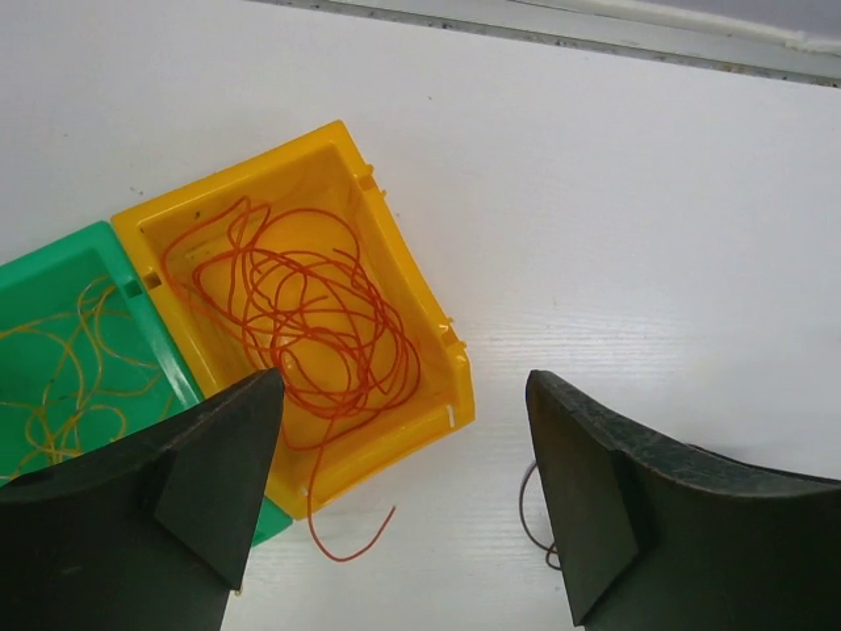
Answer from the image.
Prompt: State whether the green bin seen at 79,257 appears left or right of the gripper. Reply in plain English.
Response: Going by the photo, left.

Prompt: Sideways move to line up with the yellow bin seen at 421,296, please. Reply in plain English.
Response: Probably 0.5 centimeters right.

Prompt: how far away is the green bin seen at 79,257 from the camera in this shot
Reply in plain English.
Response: I'd say 23.2 centimeters.

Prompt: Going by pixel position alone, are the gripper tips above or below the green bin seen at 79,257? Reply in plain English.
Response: The gripper tips appear below the green bin seen at 79,257 in the photo.

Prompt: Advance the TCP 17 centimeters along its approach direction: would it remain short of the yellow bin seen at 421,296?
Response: No.

